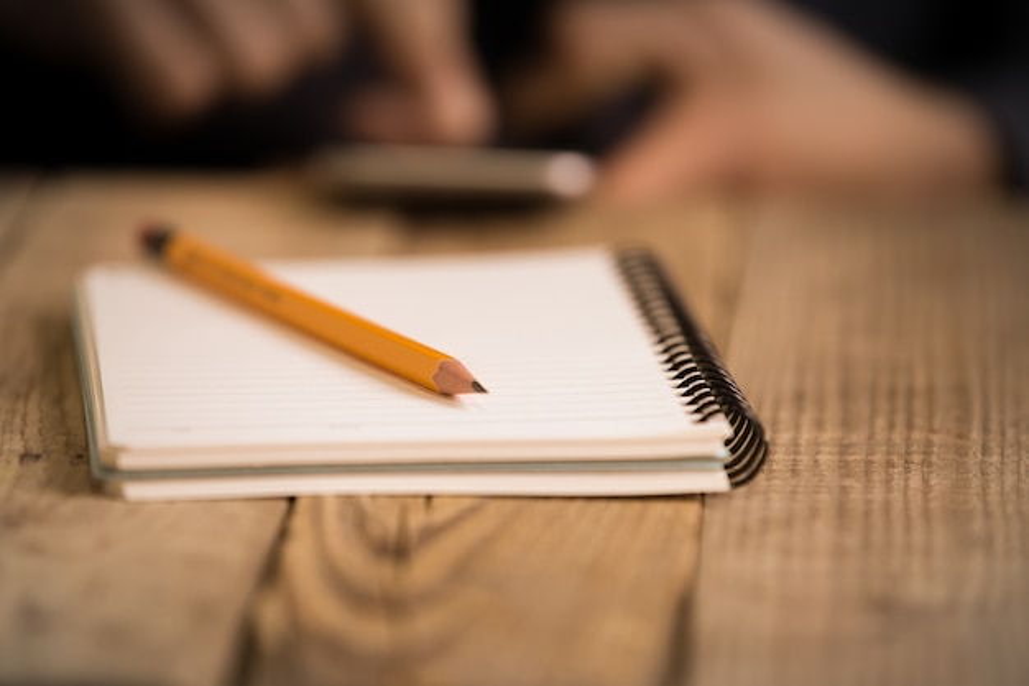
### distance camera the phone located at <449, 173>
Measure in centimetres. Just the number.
56.9

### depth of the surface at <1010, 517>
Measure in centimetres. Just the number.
37.2

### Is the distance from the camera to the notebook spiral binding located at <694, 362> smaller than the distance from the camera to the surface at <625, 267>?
Yep

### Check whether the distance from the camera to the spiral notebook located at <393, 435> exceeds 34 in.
Nope

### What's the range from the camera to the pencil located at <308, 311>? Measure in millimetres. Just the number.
422

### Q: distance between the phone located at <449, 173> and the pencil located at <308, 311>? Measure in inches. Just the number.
6.2

